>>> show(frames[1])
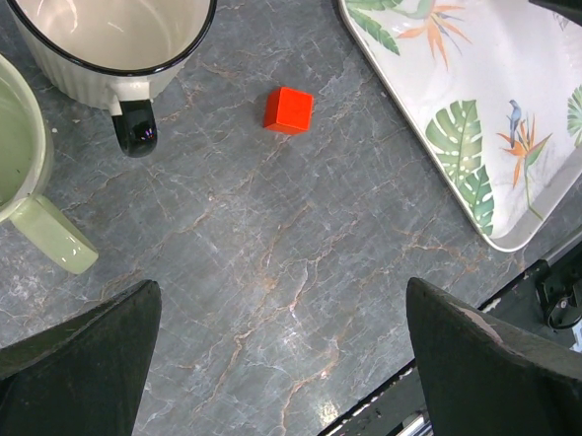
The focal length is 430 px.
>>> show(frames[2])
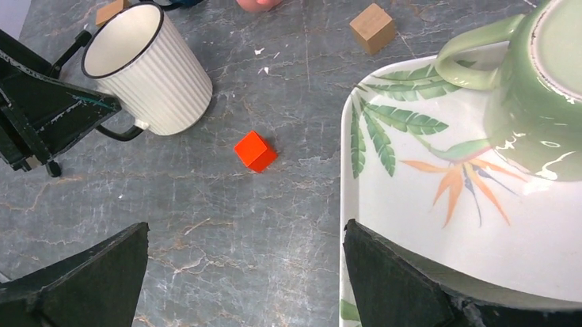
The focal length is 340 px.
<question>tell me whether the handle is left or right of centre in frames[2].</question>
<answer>Right.</answer>
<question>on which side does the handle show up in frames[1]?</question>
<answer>Left.</answer>
